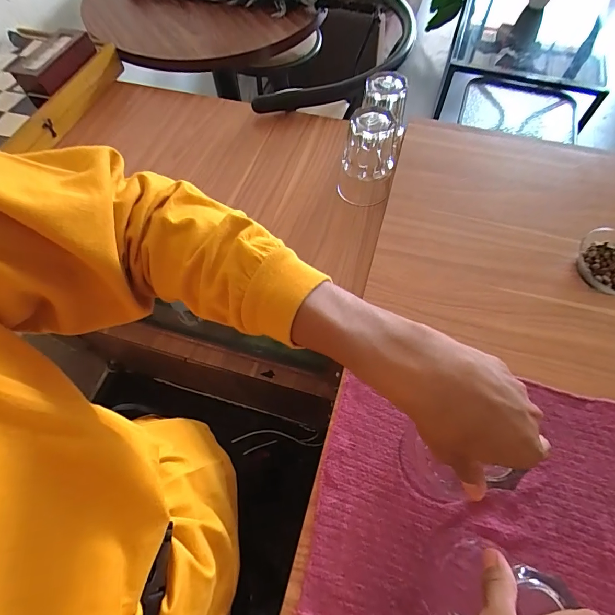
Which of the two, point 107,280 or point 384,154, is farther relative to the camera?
point 384,154

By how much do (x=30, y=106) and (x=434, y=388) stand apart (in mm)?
938

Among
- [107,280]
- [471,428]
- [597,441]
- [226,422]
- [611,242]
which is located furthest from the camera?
[226,422]

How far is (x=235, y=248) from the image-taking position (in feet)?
0.79

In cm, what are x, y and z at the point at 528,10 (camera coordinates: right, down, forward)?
(97.6, -131.5, 159.0)

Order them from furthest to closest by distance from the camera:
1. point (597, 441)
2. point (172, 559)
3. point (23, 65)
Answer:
point (23, 65)
point (597, 441)
point (172, 559)

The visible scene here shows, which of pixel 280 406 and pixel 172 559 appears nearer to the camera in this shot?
pixel 172 559

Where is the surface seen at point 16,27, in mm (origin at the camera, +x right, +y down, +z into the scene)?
(-660, -633, 812)

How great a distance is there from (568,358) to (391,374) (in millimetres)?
375

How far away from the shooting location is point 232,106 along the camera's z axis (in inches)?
29.45

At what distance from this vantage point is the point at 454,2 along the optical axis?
198.0cm

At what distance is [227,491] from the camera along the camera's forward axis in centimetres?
47.2

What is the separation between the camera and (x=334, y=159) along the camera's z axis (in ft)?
2.11

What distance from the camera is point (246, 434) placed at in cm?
136.4

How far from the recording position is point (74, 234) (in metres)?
0.22

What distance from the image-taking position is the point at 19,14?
871 mm

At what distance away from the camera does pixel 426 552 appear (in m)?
0.36

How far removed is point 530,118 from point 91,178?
5.448ft

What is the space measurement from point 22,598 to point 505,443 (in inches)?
11.52

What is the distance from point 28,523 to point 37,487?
0.02 m

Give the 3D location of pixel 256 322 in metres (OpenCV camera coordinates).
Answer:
(-0.036, 0.010, 0.252)

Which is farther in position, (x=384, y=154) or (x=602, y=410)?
(x=384, y=154)

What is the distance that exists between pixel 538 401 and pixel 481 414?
11.20 inches
